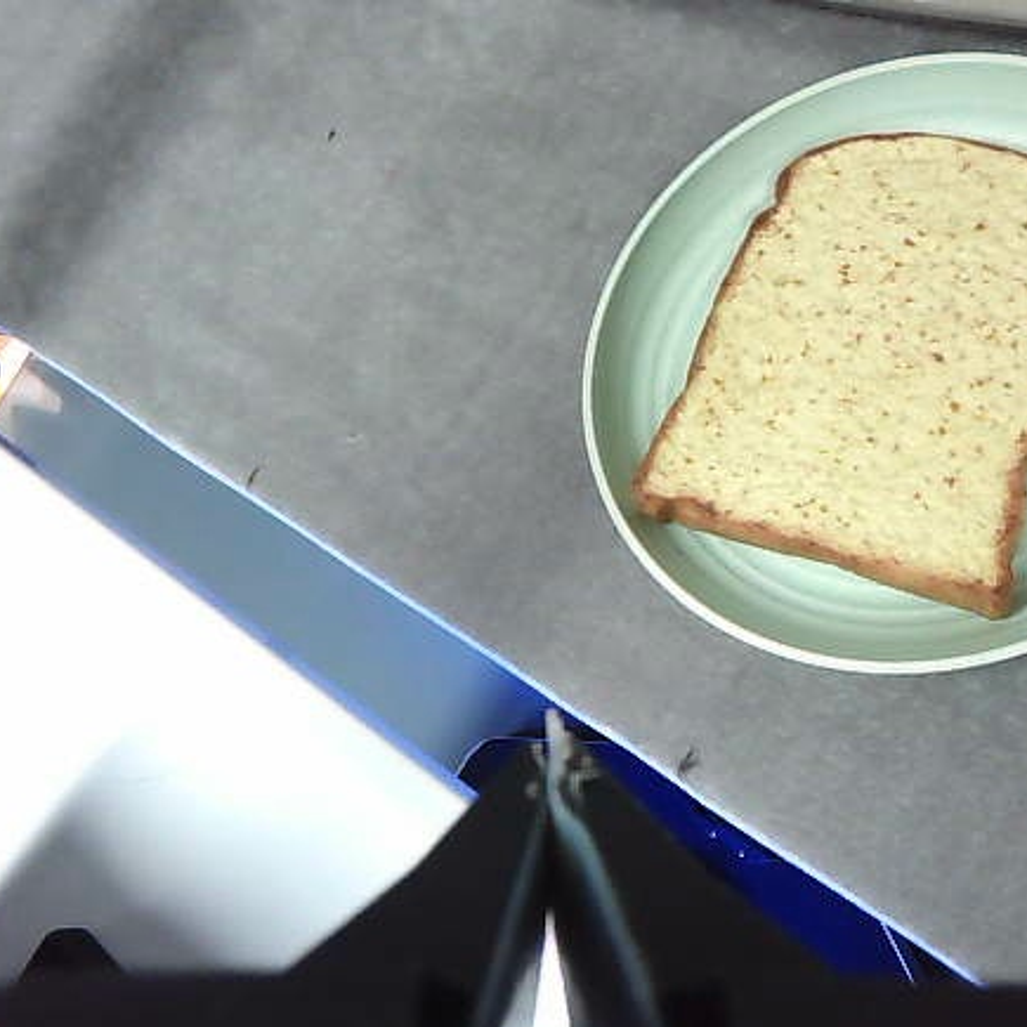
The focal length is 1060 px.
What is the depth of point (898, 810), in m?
0.309
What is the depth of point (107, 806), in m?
0.419
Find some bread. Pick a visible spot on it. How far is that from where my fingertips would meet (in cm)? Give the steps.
Where the fingertips would meet: at (553, 768), depth: about 13.4 cm
Bread: at (884, 371), depth: about 31.9 cm
Ahead = object depth - fingertip depth = 31.9 - 13.4 = 18.5 cm
Right of the fingertips: about 9.9 cm
Down from the fingertips: about -8.3 cm
Distance = sqrt(ahead^2 + right^2 + down^2) = sqrt(18.5^2 + 9.9^2 + (-8.3)^2) = 22.6 cm
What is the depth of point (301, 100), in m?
0.480
